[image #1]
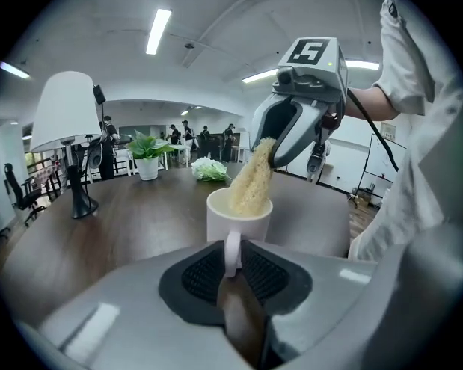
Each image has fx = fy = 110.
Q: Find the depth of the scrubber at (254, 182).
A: Roughly 123mm.
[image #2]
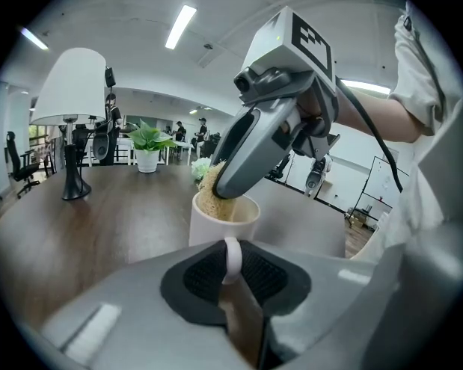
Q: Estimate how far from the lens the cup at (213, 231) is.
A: Roughly 111mm.
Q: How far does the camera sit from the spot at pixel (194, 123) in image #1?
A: Roughly 4812mm.
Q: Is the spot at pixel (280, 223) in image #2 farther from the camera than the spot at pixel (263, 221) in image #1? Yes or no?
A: Yes.
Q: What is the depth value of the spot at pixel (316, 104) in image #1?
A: Roughly 98mm.
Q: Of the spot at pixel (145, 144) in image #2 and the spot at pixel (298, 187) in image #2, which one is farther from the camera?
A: The spot at pixel (298, 187) in image #2.
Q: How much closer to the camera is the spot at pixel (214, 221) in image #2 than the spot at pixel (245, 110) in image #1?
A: 4231mm.
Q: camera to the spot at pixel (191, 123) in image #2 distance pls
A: Roughly 4445mm.
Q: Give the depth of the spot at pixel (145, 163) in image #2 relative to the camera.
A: Roughly 396mm.
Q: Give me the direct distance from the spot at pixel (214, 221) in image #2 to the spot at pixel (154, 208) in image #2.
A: Roughly 200mm.
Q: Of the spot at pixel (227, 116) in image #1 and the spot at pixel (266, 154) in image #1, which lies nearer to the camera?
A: The spot at pixel (266, 154) in image #1.
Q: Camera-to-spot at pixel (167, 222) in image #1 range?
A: Roughly 216mm.
